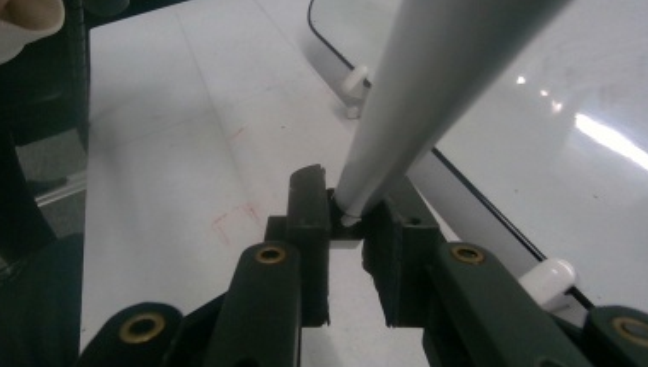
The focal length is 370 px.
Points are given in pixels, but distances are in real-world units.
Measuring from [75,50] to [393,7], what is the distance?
13.26 inches

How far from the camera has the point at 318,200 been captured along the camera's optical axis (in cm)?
8.8

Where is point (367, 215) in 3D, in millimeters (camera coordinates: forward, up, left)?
(93, -8, -11)

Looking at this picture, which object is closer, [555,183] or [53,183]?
[555,183]

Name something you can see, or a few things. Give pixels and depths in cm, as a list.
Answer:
- white marker [428,81]: 4.6 cm

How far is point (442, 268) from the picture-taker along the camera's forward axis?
6.9cm

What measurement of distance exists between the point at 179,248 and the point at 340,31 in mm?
200

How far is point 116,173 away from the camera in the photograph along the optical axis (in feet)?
0.903

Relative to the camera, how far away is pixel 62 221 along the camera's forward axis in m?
1.257

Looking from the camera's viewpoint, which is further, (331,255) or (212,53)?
(212,53)

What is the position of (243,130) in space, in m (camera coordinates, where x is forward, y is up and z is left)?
(0.289, 0.042, 0.064)

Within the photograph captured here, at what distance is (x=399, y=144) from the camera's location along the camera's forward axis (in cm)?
6.0

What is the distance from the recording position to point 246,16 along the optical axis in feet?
1.364

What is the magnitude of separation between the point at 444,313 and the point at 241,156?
0.723ft

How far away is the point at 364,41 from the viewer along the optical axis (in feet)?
0.879

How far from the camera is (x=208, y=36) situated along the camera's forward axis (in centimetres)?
39.7

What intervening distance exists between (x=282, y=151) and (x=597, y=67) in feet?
0.608

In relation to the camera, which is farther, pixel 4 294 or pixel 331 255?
pixel 4 294
